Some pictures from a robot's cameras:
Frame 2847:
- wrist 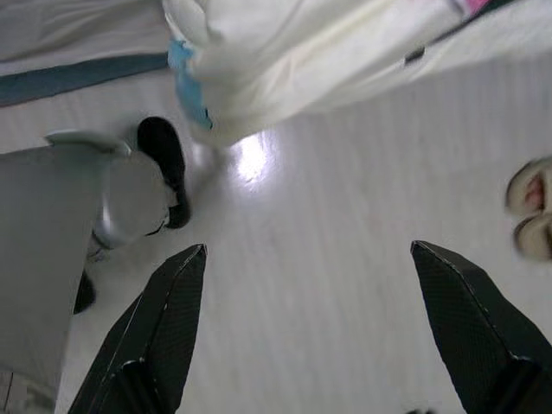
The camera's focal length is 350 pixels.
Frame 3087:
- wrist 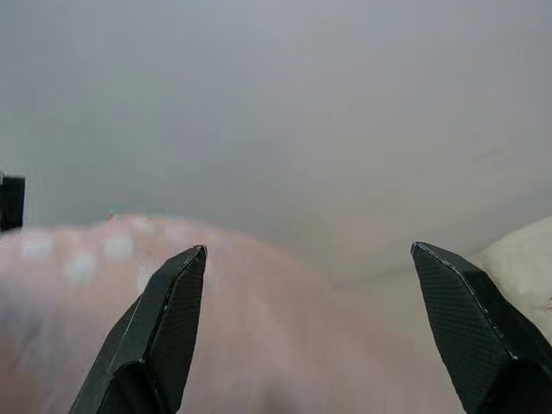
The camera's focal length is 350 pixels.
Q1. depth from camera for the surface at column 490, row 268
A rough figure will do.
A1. 772 millimeters

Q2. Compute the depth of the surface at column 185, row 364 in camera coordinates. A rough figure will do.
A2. 90 millimeters

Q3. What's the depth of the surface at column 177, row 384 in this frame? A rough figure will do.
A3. 83 millimeters

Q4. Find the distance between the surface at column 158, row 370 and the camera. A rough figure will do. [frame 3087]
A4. 73 millimeters

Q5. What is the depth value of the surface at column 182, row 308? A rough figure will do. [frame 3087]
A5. 89 millimeters

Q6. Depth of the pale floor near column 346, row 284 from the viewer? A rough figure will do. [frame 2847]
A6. 702 millimeters

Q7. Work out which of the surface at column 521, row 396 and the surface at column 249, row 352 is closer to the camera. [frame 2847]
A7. the surface at column 521, row 396

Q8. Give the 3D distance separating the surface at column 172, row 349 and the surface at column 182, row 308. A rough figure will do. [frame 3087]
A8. 11 millimeters

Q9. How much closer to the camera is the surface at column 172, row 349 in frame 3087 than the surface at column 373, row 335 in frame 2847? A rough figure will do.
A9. 660 millimeters

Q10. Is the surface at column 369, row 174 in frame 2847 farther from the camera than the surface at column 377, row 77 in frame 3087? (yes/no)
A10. no

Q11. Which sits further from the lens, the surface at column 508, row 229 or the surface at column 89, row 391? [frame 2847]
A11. the surface at column 508, row 229

